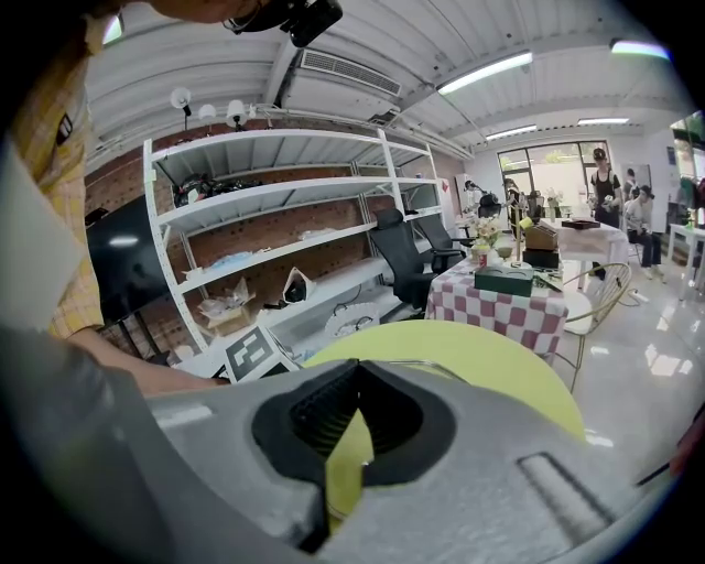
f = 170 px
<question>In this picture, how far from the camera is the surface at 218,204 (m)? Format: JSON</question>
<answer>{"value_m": 0.80}</answer>
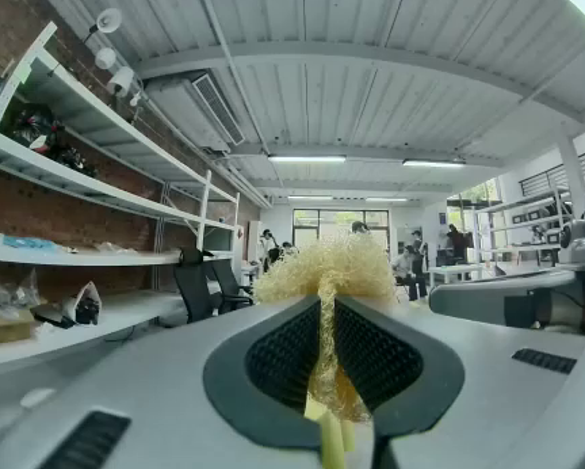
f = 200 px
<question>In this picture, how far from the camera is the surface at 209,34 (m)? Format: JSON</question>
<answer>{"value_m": 1.27}</answer>
